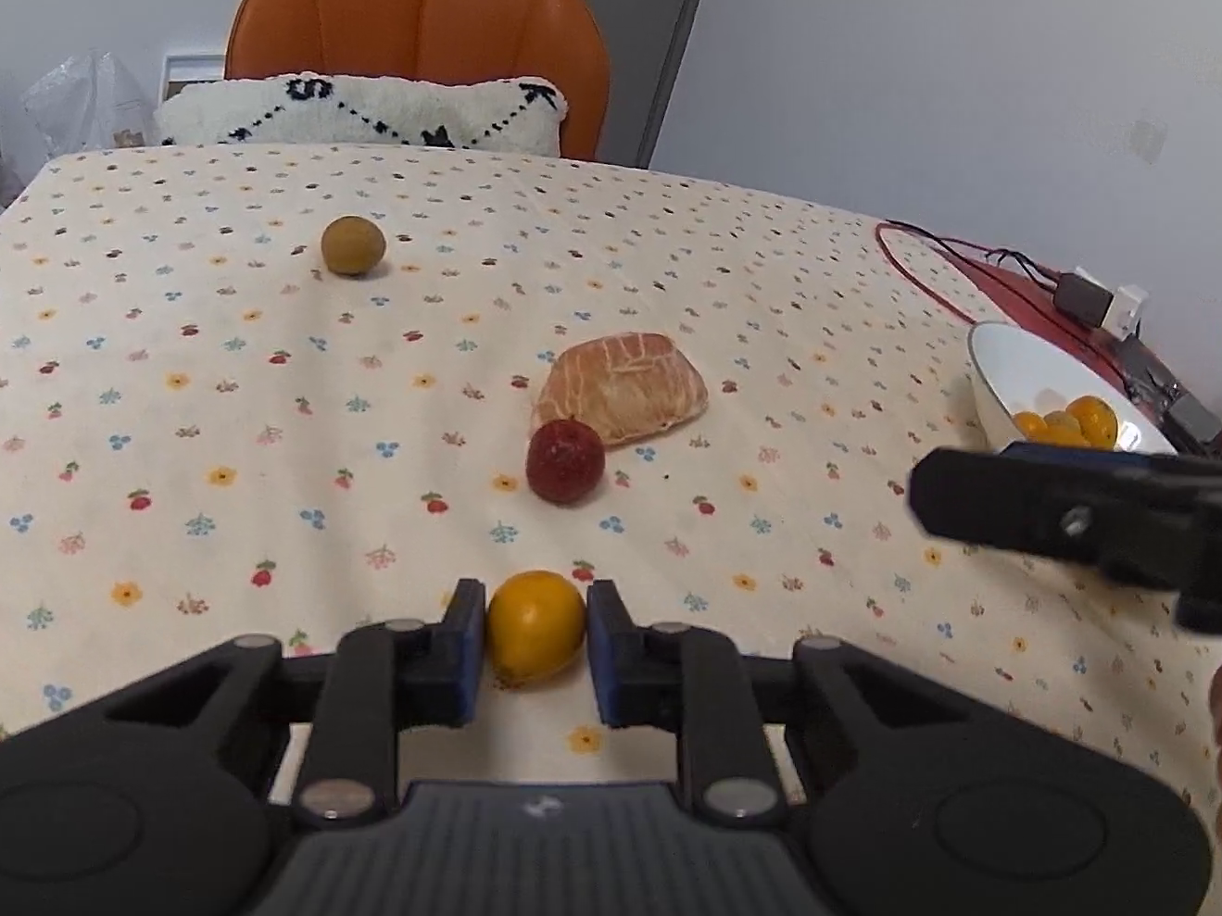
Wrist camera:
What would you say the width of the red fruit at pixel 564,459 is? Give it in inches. 0.9 inches
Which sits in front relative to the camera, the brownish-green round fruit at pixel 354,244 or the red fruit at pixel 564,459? the red fruit
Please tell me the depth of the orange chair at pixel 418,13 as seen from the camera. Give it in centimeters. 74.6 centimeters
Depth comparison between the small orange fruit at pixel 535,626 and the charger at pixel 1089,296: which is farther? the charger
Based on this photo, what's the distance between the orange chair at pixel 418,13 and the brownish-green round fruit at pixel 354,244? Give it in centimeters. 65.7 centimeters
